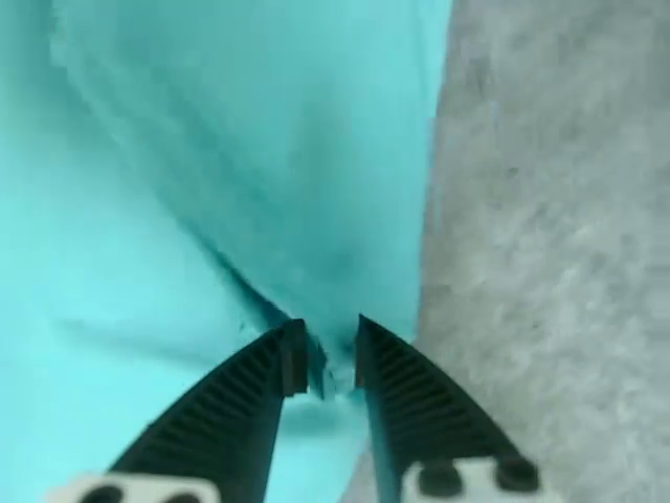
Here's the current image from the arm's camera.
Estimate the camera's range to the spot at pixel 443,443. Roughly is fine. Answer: 0.09 m
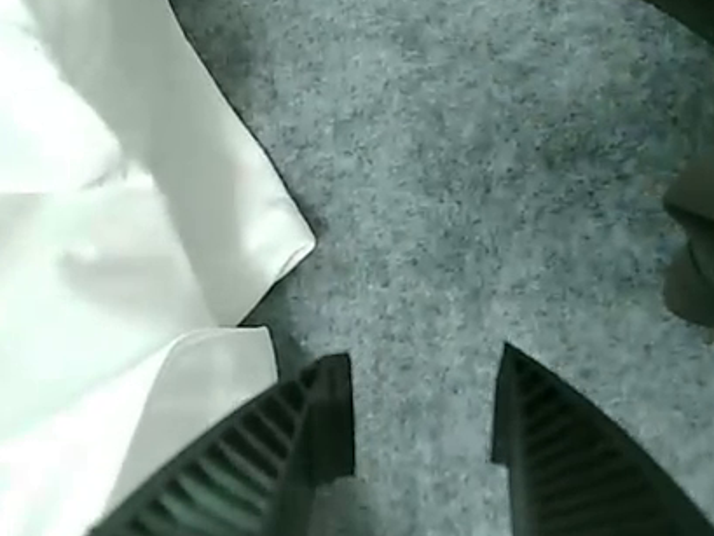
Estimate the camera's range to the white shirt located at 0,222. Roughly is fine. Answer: 0.16 m
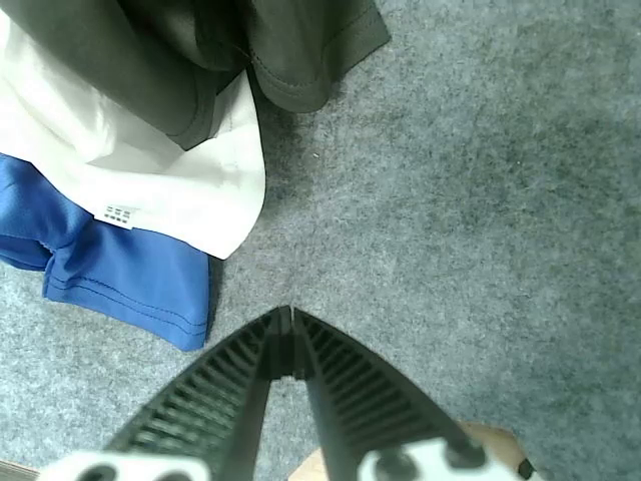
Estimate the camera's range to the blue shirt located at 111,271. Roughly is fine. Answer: 0.26 m
